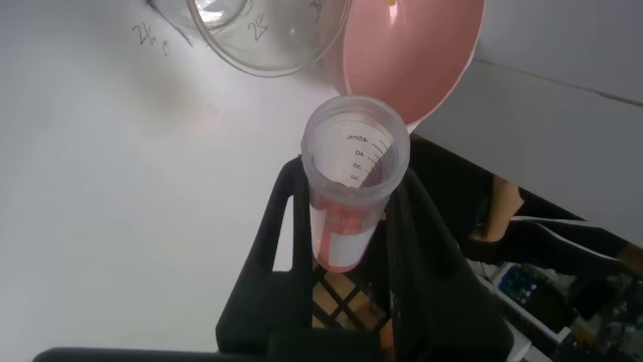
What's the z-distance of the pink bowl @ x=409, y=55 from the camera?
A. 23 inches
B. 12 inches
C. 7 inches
B
